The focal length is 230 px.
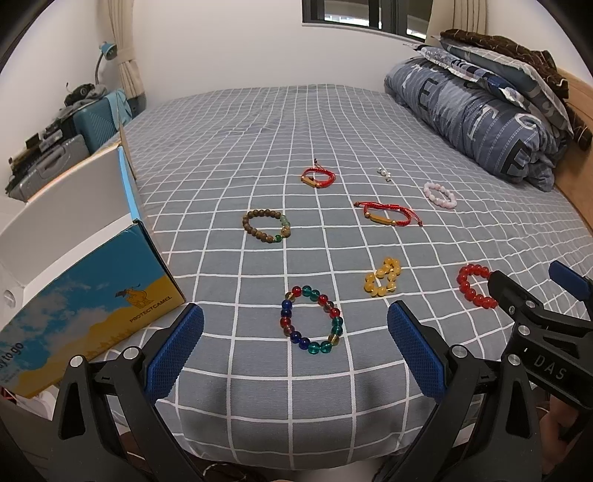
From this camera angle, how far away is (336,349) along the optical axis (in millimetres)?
174

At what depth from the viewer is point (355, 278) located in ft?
0.766

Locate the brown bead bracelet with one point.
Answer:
[266, 231]

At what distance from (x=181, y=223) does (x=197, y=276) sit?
0.105 meters

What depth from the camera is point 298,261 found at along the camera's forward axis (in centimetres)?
25.0

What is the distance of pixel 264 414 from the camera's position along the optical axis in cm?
13.6

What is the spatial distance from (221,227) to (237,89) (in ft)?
3.486

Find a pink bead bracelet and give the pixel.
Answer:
(440, 195)

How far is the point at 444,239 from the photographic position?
0.901 ft

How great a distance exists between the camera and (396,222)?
29.2 centimetres

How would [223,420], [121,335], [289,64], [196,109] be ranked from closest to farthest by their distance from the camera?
[223,420]
[121,335]
[196,109]
[289,64]

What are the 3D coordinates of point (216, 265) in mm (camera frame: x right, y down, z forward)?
(-89, 25, 247)

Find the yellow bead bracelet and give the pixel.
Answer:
(383,277)

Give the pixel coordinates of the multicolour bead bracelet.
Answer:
[311, 319]

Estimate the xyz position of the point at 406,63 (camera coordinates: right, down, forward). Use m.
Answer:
(0.564, -0.908, 0.769)

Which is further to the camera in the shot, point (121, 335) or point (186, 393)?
point (121, 335)

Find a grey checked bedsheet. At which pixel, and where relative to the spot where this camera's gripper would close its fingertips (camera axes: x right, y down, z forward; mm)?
(259, 122), offset (-117, -443, 558)

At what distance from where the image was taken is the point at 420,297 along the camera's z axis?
0.212 metres

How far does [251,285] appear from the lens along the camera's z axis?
0.748 ft

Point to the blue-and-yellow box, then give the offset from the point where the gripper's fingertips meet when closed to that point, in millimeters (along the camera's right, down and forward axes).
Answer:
(111, 293), offset (-155, 8, 13)

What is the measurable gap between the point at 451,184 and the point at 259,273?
432 millimetres

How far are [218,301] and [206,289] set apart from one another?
0.023 meters

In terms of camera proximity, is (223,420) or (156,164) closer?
(223,420)
